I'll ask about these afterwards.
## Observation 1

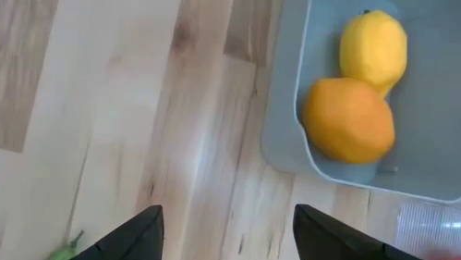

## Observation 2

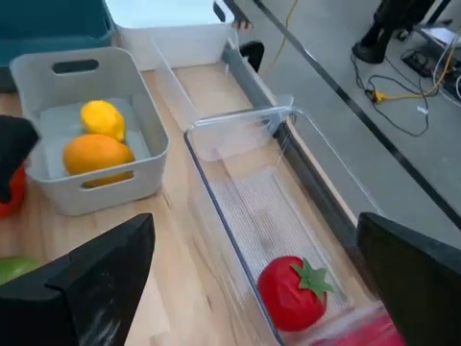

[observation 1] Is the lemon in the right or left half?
right

